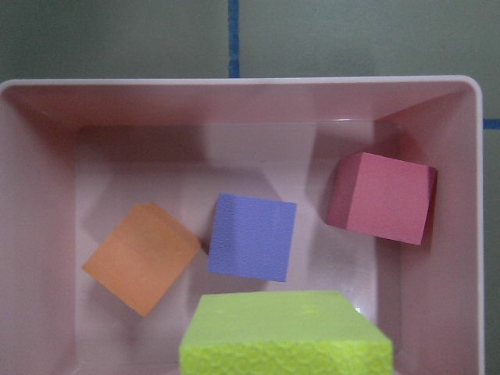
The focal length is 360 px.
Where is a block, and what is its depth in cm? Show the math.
Pixel: (259, 332)
Edge pixels: (185, 333), (381, 333)
Span in pixels = 381 - 185 = 196 px
Real span: about 6.1 cm
Distance from the camera = focal length * real span / span in pixels = 360 * 6.1 / 196 = 11.2 cm
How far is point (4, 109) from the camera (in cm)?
24.4
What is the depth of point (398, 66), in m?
0.351
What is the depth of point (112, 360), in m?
0.332
